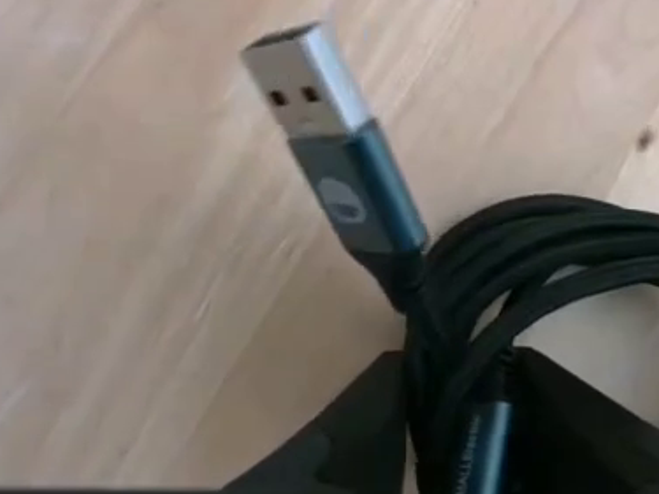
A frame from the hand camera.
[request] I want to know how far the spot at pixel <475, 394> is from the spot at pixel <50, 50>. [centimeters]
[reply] 7.9 cm
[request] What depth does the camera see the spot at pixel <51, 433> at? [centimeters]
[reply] 8.4 cm
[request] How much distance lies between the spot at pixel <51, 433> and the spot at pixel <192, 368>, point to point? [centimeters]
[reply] 2.1 cm
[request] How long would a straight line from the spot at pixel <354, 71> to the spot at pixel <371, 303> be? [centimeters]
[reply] 3.6 cm
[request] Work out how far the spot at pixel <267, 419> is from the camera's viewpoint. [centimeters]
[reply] 8.9 cm
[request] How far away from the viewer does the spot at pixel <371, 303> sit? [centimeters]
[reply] 9.1 cm
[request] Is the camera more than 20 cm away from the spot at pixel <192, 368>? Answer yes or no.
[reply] no
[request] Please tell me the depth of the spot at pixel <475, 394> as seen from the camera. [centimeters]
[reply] 8.7 cm
